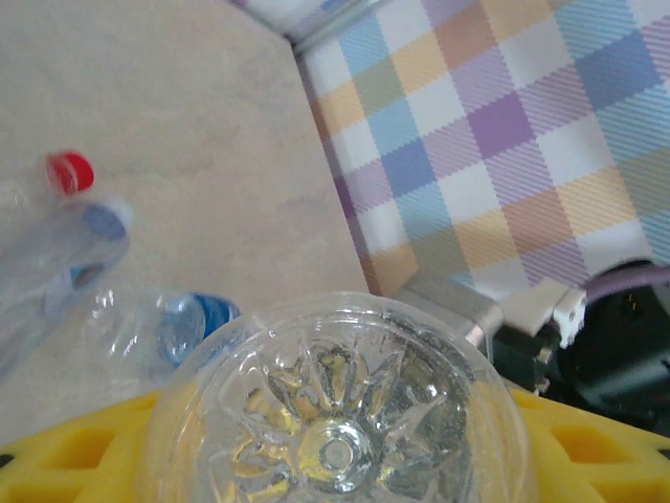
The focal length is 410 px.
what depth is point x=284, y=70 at Roughly 29.7 inches.
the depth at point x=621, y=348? That's 7.4 inches.
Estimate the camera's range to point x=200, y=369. Around 3.0 inches.
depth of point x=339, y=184 Looks like 33.9 inches.
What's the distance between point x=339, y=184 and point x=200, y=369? About 31.6 inches apart.
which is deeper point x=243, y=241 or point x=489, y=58 Point x=489, y=58, I'd say.
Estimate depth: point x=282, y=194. It's roughly 24.0 inches from the lens.
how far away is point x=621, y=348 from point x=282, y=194 Estimated: 19.1 inches.
